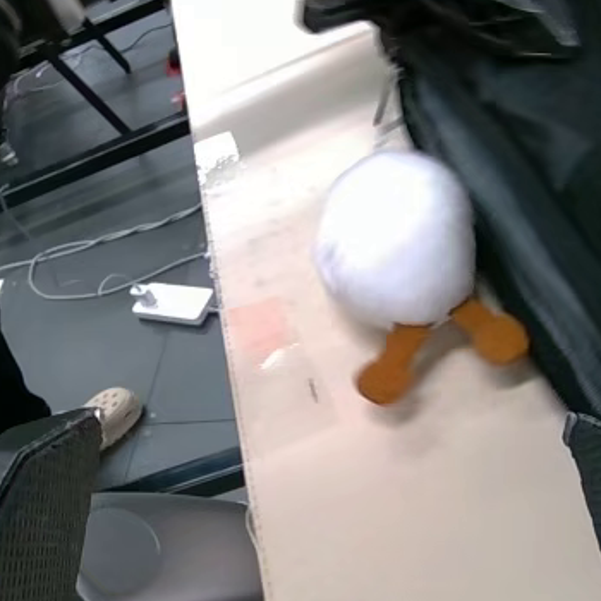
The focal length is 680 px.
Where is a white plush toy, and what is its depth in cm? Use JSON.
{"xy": [397, 230], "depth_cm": 23.7}
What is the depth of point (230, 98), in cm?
41.3
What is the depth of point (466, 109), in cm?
25.3
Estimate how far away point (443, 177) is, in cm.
24.0
